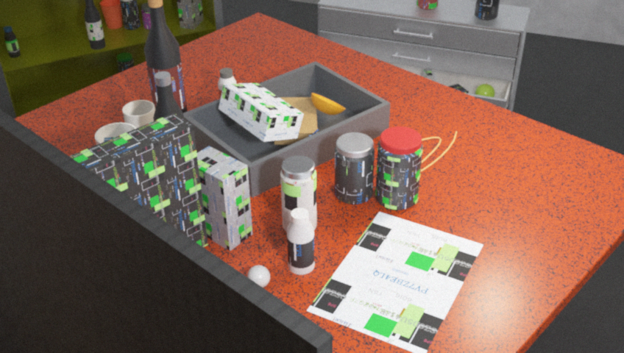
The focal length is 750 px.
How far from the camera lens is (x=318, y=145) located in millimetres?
1560

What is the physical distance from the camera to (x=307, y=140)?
1533 millimetres

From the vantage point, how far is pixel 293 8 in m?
4.026

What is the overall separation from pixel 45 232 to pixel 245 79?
3.212ft

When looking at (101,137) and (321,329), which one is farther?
(101,137)

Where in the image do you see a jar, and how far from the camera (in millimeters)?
(398, 168), 1400 millimeters

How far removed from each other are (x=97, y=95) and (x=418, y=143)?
2.845 ft

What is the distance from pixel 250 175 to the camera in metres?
1.471

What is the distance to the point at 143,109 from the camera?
165.5 cm

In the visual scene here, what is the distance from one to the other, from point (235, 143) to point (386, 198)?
39.4 cm

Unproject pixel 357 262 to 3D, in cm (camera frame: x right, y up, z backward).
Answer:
(8.3, -15.5, -134.8)

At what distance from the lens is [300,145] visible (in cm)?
152.5

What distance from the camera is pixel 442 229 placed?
1.420 meters

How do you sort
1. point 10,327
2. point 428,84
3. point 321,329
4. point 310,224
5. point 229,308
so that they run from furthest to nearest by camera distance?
point 428,84, point 10,327, point 310,224, point 229,308, point 321,329

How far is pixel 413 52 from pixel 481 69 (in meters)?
0.259

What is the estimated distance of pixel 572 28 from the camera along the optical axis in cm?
367.1

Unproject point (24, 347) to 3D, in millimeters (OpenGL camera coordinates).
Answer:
(-529, -315, -1377)

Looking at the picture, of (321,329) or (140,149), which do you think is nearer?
(321,329)
